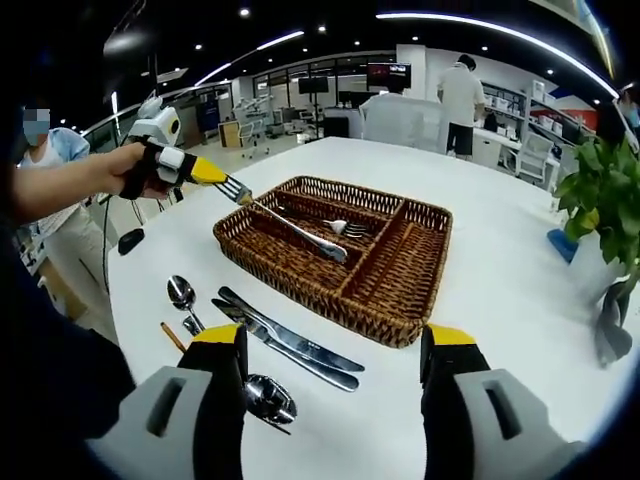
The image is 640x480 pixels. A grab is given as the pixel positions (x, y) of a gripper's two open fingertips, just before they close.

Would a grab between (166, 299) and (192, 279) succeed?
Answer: Yes

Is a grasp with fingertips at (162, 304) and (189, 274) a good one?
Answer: Yes

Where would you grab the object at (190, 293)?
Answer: [[163, 300], [200, 283]]

